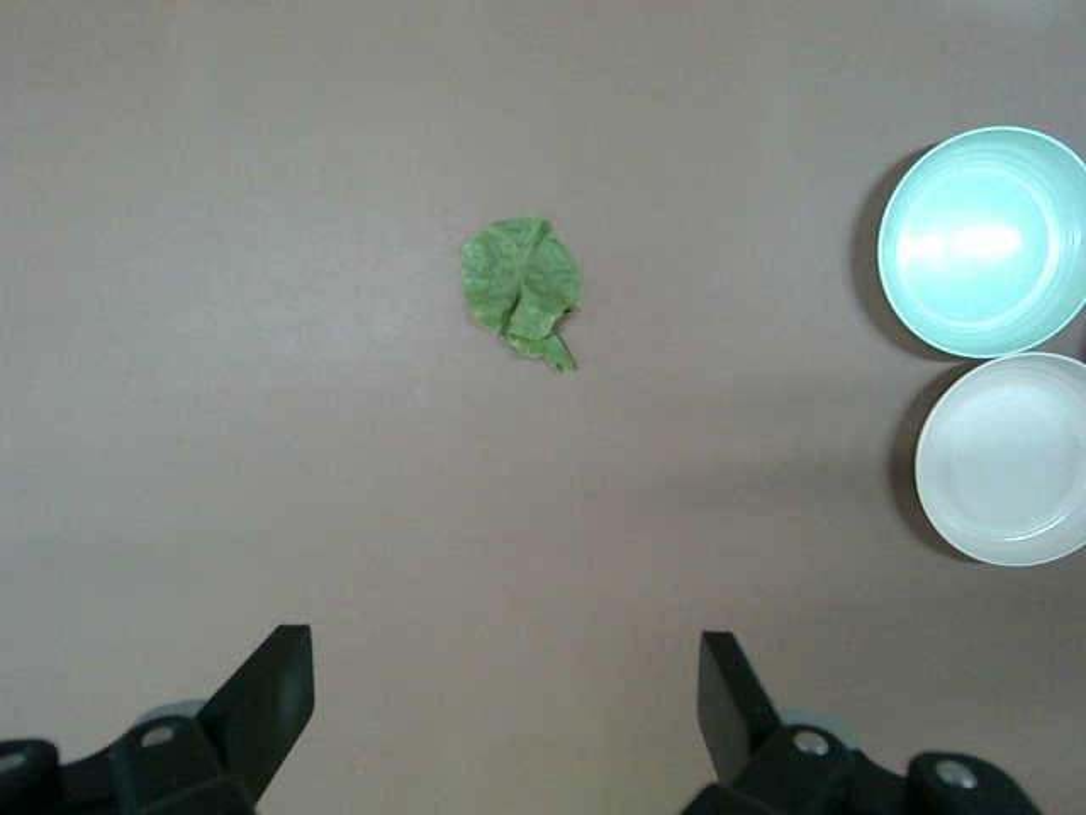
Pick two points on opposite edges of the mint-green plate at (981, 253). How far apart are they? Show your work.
True size ≈ 19.8 cm
Endpoints: (981, 129), (981, 357)
Size in pixels = 357 − 129 = 228 px
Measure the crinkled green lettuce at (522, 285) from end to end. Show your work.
True size ≈ 12.3 cm
Endpoints: (522, 218), (522, 354)
Size in pixels = 354 − 218 = 136 px
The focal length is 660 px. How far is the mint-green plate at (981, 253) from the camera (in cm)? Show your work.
Distance from the camera = focal length × true size / size in pixels = 660 × 19.8 / 228 = 57.3 cm
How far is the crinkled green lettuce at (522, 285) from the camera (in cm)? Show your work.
Distance from the camera = focal length × true size / size in pixels = 660 × 12.3 / 136 = 59.7 cm
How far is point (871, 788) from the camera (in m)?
0.102
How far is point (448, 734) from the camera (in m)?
0.660
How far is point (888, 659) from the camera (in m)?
0.643
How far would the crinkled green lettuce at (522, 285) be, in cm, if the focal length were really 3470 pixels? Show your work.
Distance from the camera = focal length × true size / size in pixels = 3470 × 12.3 / 136 = 313.8 cm
